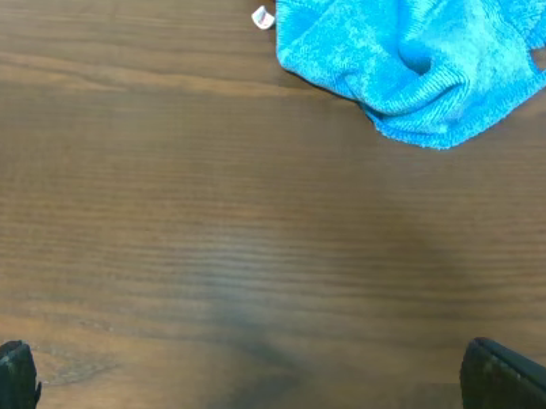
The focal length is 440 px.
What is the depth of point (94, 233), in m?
0.232
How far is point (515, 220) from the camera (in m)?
0.248
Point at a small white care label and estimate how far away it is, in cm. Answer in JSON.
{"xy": [262, 18], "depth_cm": 34.8}
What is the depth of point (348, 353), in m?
0.201
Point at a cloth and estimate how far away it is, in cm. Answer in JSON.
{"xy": [416, 42], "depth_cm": 27.2}
